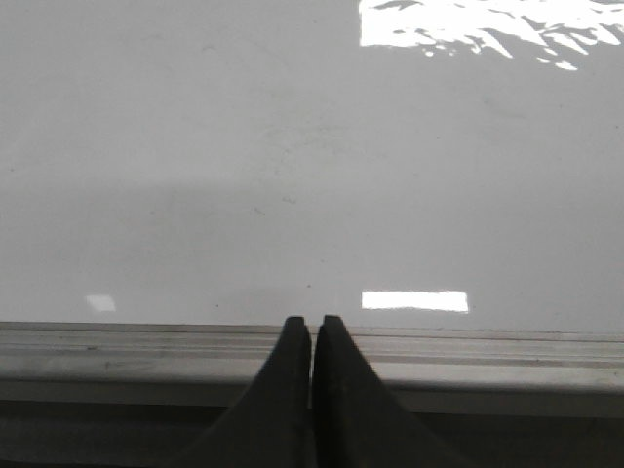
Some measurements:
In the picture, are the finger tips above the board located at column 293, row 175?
No.

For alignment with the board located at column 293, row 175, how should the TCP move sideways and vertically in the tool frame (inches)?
Left by 0.2 inches, then up by 0.8 inches.

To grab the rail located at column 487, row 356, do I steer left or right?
Right.

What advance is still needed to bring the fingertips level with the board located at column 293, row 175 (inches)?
3.1 inches.

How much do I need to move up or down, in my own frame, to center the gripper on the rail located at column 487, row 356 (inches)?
Down by 1.4 inches.

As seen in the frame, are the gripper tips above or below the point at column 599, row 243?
Below.

